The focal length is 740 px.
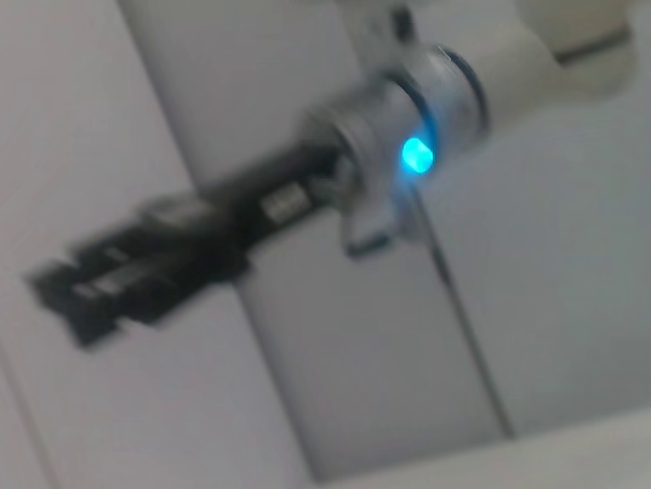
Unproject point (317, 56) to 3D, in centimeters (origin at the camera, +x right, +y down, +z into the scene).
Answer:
(-1.0, -21.7, 85.4)

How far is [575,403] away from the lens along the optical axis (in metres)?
0.824

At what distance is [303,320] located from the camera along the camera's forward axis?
0.916 metres

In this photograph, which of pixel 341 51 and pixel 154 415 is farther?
pixel 341 51

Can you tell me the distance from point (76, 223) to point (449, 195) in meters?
0.399

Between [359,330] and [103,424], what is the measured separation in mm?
343

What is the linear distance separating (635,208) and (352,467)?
16.92 inches

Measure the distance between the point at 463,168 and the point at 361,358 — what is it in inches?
10.18

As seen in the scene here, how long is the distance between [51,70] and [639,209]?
2.036 ft

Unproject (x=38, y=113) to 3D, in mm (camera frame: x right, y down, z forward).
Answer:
(-281, -128, 714)

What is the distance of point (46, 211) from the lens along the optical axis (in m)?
0.677

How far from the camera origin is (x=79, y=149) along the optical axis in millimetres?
754

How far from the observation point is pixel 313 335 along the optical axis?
3.001ft

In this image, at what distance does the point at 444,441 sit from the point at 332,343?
17.1 cm

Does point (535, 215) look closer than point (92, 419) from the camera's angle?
No

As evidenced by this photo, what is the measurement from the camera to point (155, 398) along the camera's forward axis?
2.386 ft

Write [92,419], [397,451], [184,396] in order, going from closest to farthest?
[92,419], [184,396], [397,451]

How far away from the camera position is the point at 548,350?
2.706 feet

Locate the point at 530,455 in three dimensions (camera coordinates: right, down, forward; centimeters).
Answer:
(19.3, 20.0, 71.4)

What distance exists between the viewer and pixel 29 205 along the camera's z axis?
65.9 centimetres

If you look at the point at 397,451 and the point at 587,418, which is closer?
the point at 587,418

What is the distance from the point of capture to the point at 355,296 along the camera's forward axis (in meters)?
0.887

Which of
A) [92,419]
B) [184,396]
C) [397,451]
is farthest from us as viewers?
[397,451]
